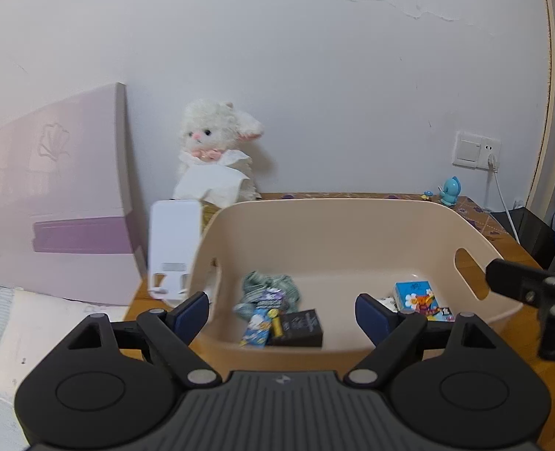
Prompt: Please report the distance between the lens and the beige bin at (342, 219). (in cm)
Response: 32.7 centimeters.

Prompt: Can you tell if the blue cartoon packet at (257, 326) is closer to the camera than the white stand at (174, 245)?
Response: Yes.

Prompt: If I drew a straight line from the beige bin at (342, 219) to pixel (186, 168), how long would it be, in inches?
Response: 11.7 inches.

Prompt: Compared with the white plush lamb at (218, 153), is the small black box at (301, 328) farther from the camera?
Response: No.

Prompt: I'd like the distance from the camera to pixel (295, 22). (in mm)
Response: 438 millimeters.

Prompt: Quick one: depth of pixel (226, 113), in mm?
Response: 457 millimeters.

